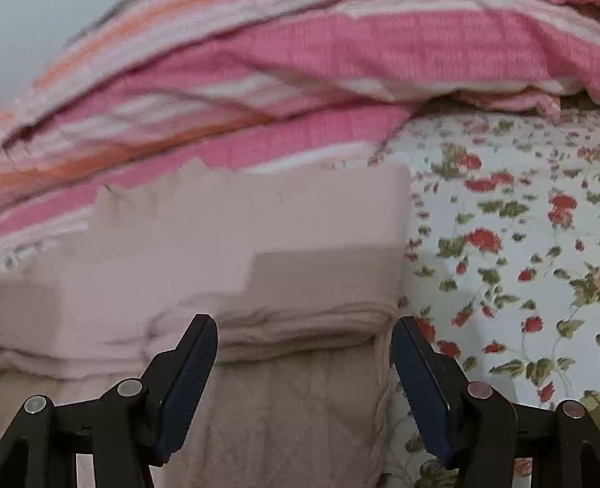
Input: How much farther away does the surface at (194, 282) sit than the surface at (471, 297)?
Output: about 3.8 centimeters
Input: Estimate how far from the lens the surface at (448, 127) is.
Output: about 30.1 centimeters
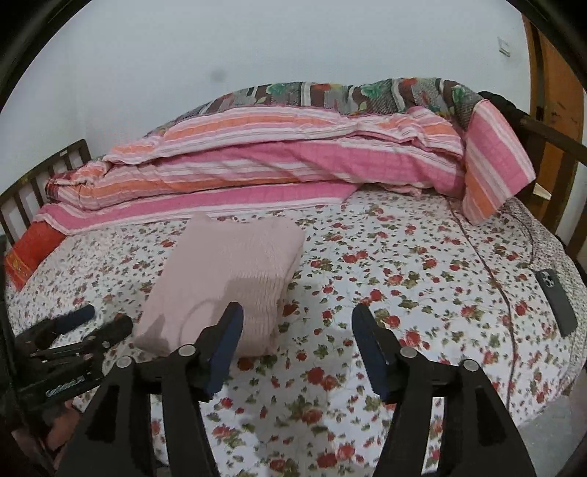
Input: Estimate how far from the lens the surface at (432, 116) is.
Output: about 43.9 centimeters
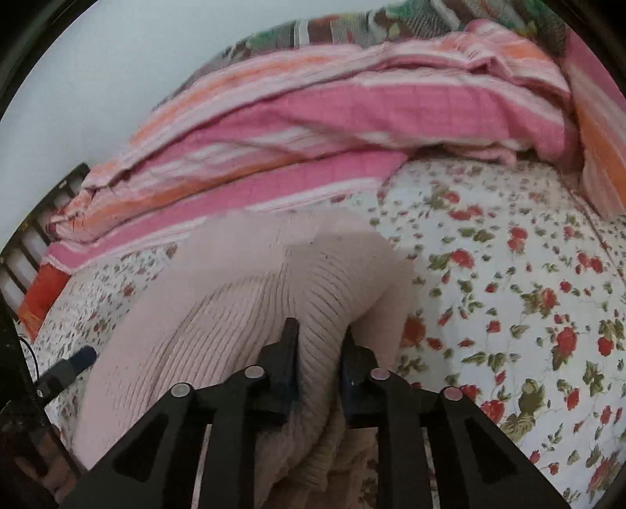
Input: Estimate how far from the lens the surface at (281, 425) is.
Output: about 6.8 centimeters
